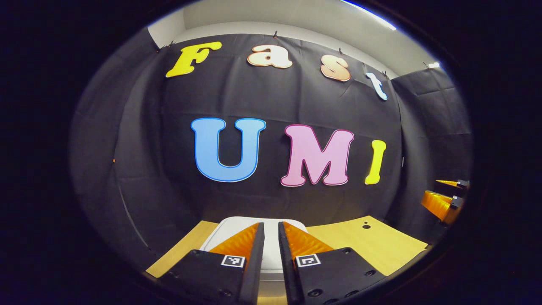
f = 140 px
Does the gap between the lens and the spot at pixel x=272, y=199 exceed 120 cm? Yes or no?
No
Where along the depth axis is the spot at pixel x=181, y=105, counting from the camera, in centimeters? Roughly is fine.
49 cm
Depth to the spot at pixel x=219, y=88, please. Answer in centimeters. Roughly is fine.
50 cm
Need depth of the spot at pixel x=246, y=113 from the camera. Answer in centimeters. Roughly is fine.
54 cm
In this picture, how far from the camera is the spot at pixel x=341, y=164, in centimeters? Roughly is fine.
60 cm
